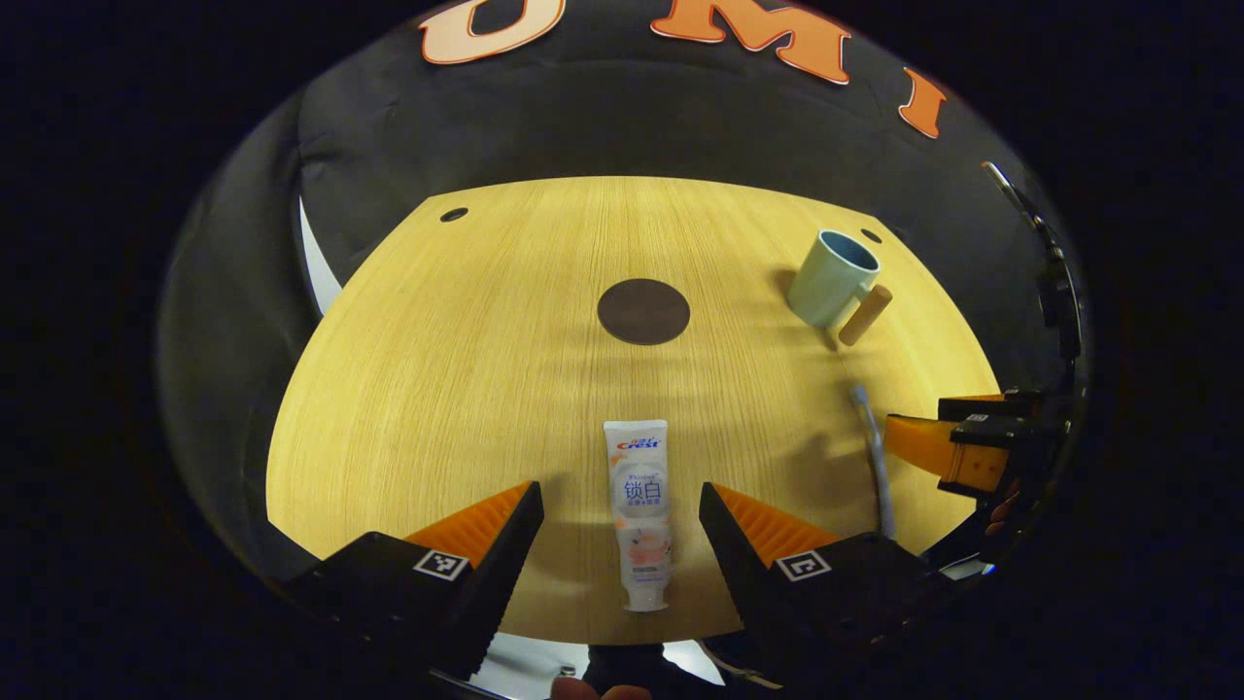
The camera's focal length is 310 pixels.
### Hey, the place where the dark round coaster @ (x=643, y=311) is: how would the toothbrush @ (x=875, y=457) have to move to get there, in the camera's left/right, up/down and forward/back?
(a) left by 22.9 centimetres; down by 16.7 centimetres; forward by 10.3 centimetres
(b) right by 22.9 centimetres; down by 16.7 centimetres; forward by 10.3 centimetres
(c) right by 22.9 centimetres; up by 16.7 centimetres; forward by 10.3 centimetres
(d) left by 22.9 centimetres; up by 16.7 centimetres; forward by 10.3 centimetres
d

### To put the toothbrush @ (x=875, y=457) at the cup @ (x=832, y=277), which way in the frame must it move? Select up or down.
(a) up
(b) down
a

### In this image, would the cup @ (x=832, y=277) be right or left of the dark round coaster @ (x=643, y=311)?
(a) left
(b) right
b

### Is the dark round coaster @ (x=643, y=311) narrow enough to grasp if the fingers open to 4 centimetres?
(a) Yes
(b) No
b

